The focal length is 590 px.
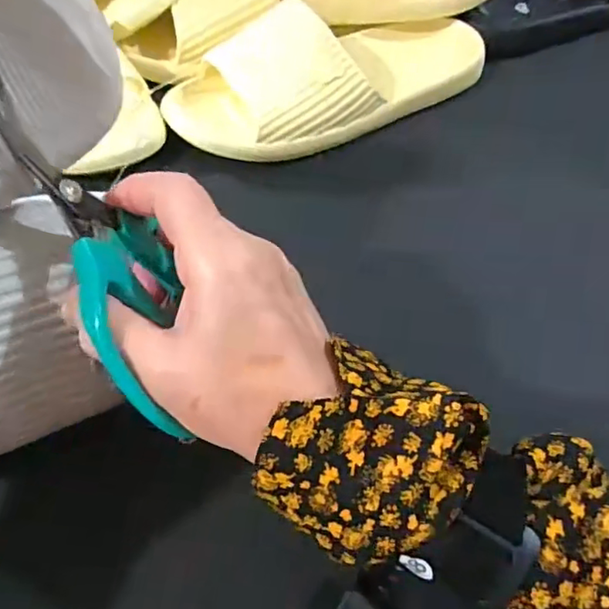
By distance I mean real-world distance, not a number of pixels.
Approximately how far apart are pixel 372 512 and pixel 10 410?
15.4 cm

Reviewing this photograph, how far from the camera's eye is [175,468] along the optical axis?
10.69 inches

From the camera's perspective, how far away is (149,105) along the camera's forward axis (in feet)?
1.360

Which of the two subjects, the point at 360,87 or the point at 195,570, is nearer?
the point at 195,570

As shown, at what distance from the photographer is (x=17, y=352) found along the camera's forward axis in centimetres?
23.5

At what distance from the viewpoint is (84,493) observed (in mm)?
269

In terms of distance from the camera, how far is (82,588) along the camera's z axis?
0.255 m

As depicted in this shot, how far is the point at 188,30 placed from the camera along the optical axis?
0.436 metres

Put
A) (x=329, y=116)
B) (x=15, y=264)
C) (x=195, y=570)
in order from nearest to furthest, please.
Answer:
(x=15, y=264) → (x=195, y=570) → (x=329, y=116)

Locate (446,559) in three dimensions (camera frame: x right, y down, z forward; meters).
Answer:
(0.060, 0.107, 0.248)

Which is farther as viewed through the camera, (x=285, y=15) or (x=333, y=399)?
(x=285, y=15)

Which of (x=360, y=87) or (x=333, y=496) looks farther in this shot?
(x=360, y=87)

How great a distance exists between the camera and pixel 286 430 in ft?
0.647

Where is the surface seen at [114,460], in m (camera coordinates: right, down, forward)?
(-0.088, 0.073, 0.273)

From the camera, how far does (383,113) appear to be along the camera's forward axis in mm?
420

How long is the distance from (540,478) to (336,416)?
0.280 feet

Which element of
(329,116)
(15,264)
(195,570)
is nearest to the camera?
(15,264)

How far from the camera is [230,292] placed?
20.5 centimetres

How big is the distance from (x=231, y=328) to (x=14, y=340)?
0.096 meters

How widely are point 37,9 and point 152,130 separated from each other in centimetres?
19.0

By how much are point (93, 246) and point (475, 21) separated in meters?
0.402

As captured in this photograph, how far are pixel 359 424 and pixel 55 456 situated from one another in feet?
0.505

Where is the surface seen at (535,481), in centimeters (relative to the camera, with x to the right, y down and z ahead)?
(8.7, 6.7, 22.2)
